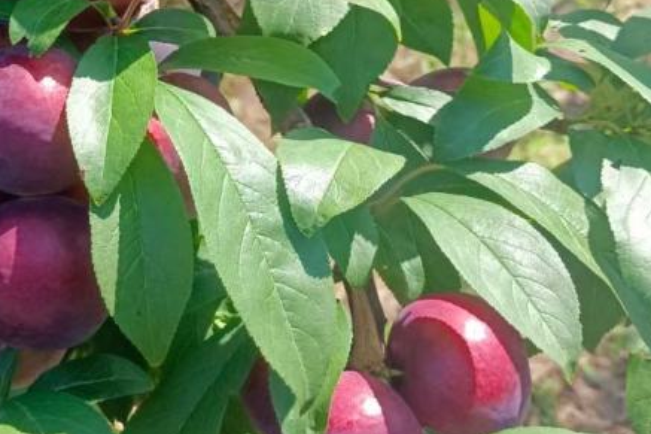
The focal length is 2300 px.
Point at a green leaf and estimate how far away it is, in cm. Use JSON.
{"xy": [259, 246], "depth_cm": 70.2}
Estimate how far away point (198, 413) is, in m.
0.796
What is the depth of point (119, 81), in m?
0.716
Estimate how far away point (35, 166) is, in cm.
74.5
